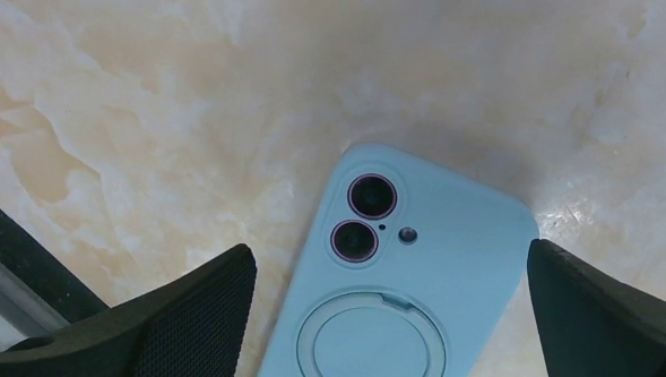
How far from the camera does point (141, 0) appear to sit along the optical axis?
169 mm

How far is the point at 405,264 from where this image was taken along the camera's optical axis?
169 mm

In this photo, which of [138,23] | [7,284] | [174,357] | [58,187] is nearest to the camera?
[174,357]

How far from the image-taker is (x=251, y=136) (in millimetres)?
177

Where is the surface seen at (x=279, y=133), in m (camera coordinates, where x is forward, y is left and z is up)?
(0.175, 0.018, 0.019)

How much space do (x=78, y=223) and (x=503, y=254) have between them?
162mm

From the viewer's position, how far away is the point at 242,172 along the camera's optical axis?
0.18 meters

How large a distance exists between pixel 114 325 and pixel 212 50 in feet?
0.35

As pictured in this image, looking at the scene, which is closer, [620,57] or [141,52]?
[620,57]

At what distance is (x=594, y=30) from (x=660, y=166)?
0.05 m

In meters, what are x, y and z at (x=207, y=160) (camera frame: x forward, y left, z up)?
(0.183, 0.045, 0.010)

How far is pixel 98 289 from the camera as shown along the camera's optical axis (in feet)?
0.69

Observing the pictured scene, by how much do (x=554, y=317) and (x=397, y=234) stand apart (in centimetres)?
6.1

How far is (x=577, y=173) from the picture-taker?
159mm

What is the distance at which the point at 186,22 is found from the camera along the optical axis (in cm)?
16.8

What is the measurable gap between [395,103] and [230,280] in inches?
3.08

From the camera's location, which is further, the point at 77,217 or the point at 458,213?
the point at 77,217

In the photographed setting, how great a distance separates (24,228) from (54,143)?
0.133 ft

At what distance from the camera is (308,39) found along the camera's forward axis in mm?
162

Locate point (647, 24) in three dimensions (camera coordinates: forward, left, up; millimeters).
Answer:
(141, -98, 51)

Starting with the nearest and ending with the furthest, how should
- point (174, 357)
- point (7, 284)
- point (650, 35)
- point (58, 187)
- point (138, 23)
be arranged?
point (174, 357) < point (650, 35) < point (138, 23) < point (58, 187) < point (7, 284)

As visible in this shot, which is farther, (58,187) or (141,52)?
(58,187)

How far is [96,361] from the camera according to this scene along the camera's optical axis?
73mm
